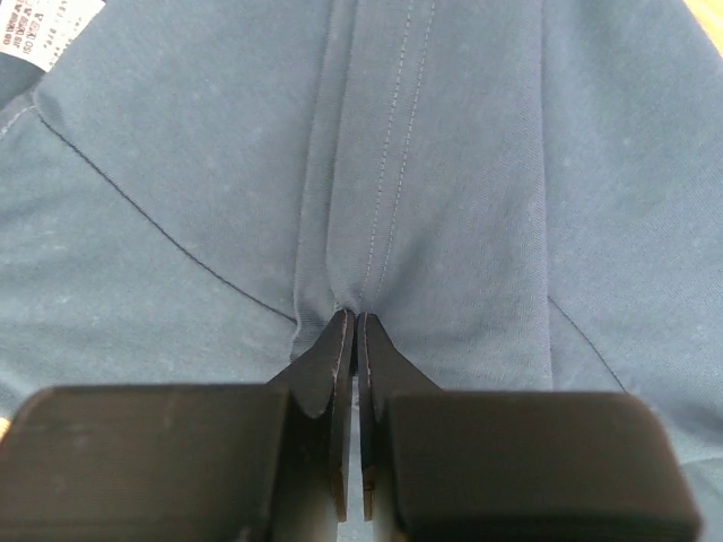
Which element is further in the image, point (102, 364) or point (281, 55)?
point (102, 364)

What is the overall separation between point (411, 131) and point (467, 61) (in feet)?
0.083

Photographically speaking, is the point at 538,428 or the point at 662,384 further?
the point at 662,384

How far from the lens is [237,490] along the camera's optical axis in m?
0.030

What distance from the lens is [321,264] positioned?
5.55 inches

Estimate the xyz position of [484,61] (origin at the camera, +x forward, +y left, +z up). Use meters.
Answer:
(0.128, -0.035, 0.061)

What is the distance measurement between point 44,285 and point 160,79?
0.076 metres

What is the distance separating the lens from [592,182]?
141 mm

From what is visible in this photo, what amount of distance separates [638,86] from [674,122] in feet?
0.054

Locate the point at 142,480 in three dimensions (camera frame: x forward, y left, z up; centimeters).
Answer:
(3.1, 1.5, -1.5)

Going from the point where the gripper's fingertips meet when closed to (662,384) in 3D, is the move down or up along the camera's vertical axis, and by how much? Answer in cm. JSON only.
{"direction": "down", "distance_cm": 2.3}

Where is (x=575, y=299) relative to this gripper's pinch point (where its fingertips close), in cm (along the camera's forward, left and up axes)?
(0.1, -7.5, 0.8)

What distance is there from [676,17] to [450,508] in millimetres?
154

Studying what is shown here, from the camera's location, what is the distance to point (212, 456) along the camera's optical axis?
1.25 inches

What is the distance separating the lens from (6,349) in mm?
146

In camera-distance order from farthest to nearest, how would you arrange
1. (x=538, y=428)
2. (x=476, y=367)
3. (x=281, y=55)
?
(x=476, y=367) > (x=281, y=55) > (x=538, y=428)

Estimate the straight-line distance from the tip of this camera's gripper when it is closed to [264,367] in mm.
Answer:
35

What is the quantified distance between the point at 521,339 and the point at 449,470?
12.2 cm

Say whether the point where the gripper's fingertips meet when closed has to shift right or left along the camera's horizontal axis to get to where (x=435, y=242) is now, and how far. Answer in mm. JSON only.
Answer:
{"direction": "right", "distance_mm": 26}

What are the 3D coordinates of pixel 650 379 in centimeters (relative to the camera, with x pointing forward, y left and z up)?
(15.8, -10.4, -4.0)

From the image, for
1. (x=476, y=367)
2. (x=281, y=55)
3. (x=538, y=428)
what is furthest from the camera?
(x=476, y=367)

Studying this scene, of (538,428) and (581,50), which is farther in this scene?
(581,50)

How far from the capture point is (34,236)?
137 millimetres

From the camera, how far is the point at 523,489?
1.19 inches

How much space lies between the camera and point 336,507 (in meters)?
0.077

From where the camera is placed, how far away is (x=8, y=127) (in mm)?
128

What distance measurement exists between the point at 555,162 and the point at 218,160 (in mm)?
104
